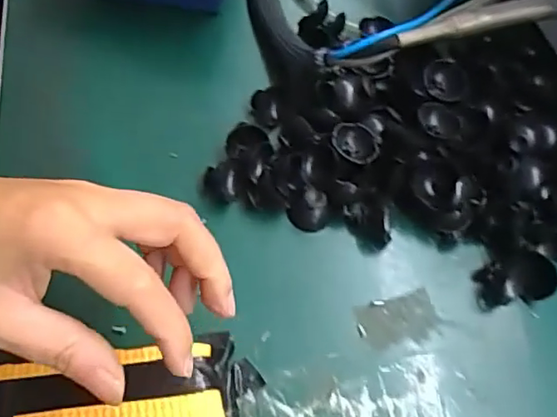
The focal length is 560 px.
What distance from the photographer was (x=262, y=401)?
0.976ft

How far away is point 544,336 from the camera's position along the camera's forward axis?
33.6 centimetres

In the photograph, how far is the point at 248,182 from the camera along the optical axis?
342mm

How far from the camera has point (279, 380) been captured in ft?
0.993

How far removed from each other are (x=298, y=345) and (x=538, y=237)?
0.157 m

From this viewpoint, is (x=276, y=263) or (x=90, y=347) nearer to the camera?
(x=90, y=347)

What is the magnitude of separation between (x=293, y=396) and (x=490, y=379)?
106mm

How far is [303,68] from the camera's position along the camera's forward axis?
1.196ft

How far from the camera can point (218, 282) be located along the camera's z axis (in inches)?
9.42

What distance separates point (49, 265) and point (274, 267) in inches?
6.04

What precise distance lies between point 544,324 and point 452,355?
0.061 meters

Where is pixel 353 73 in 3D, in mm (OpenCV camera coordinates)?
(49, -91, 372)

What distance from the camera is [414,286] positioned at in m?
0.336

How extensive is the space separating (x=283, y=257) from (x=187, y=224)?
0.118m

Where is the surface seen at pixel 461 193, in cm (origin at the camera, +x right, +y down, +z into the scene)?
(10.3, -1.0, 33.0)

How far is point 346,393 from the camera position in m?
0.305

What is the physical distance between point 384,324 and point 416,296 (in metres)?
0.027

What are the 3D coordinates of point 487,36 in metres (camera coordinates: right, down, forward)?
(0.148, -0.125, 0.404)

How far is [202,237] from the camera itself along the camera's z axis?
0.763ft

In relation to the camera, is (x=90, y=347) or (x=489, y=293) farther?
(x=489, y=293)
